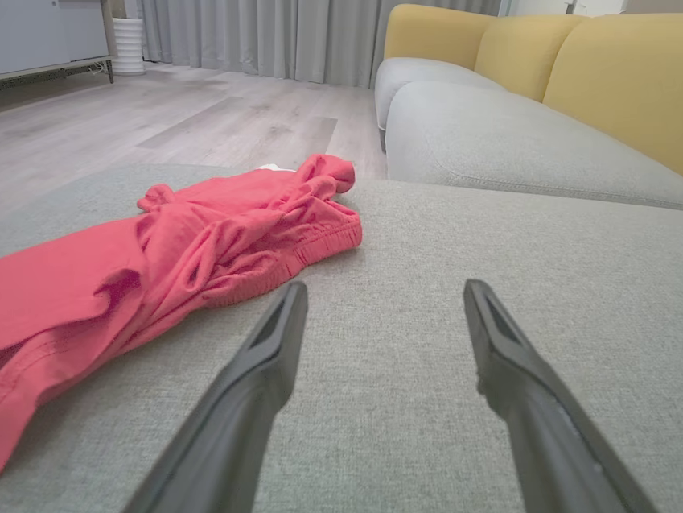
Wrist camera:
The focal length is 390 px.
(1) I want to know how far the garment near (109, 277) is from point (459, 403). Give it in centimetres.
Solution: 17.2 cm
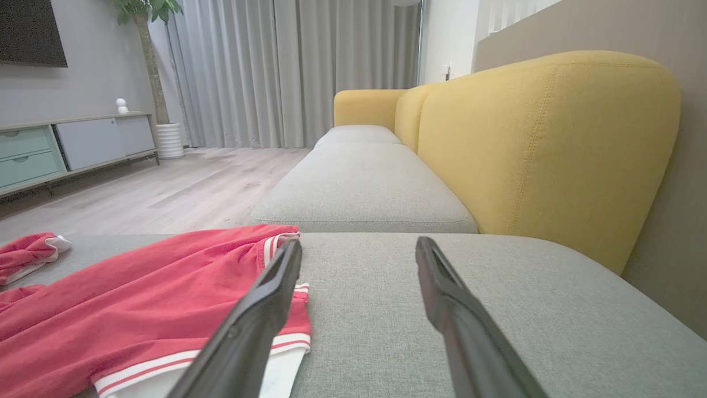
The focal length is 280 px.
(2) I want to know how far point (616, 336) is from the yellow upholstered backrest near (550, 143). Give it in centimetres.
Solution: 37.9 cm
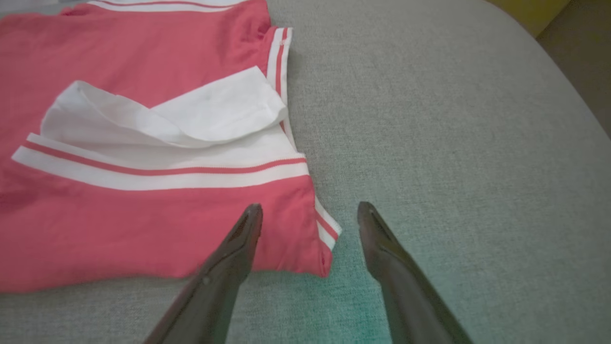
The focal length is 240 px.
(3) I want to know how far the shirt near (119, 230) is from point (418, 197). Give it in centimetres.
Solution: 16.6 cm
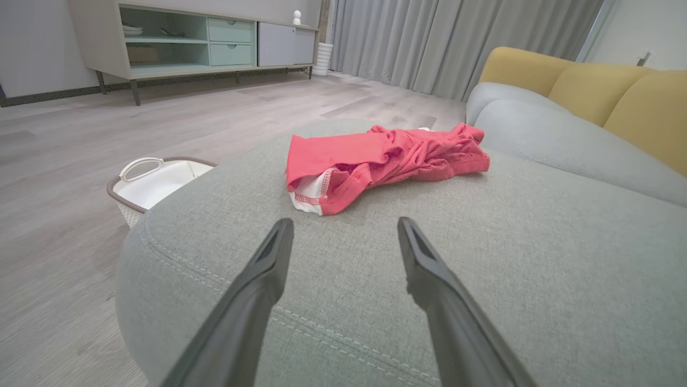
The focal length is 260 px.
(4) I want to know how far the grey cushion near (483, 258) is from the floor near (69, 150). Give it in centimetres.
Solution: 143.4 cm
